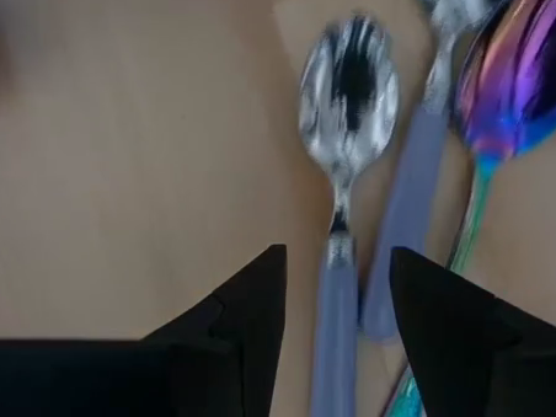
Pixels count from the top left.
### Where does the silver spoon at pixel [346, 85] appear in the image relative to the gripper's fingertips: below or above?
Above.

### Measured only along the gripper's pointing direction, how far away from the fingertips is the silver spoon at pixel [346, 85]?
40 millimetres.

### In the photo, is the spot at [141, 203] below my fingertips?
No.

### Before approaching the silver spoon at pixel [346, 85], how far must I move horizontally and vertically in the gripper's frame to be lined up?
Right 2 millimetres, up 46 millimetres.

